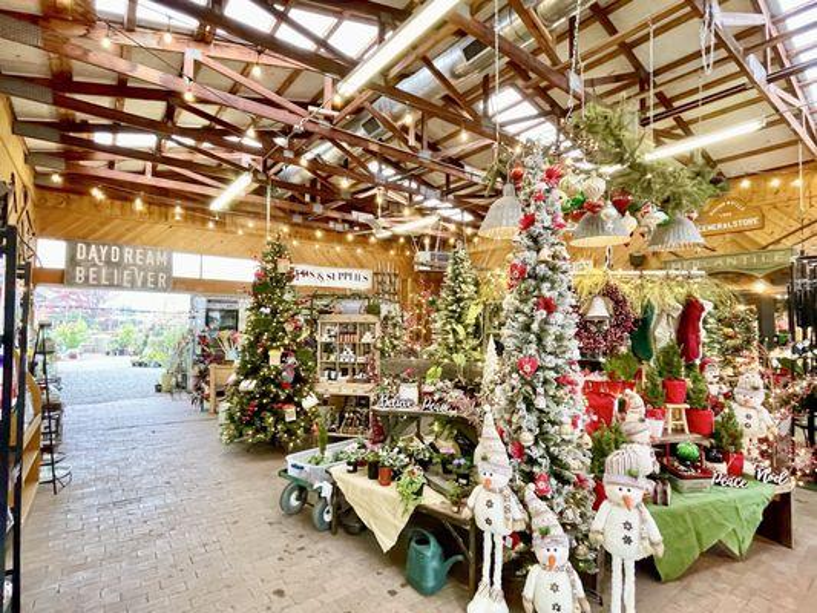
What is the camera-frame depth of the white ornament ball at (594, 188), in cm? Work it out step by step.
Edge pixels: (594, 176), (594, 201)
Physical size parallel to the image plane ≈ 19.9 cm
Size in the image = 201 - 176 = 25 px
Focal length ≈ 420 px
Depth = focal length · physical size / size in the image = 420 · 19.9 / 25 = 334.3 cm
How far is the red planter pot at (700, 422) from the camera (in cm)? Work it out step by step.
Edge pixels: (700, 409), (700, 435)
Physical size parallel to the image plane ≈ 23.1 cm
Size in the image = 435 - 409 = 26 px
Depth = focal length · physical size / size in the image = 420 · 23.1 / 26 = 373.2 cm
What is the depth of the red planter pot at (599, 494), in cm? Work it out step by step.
Edge pixels: (599, 479), (597, 510)
Physical size parallel to the image plane ≈ 23.5 cm
Size in the image = √((599 - 597)² + (510 - 479)²) = 31 px
Depth = focal length · physical size / size in the image = 420 · 23.5 / 31 = 318.4 cm
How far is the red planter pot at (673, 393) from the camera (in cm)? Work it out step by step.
Edge pixels: (675, 378), (675, 404)
Physical size parallel to the image plane ≈ 22.0 cm
Size in the image = 404 - 378 = 26 px
Depth = focal length · physical size / size in the image = 420 · 22.0 / 26 = 355.4 cm
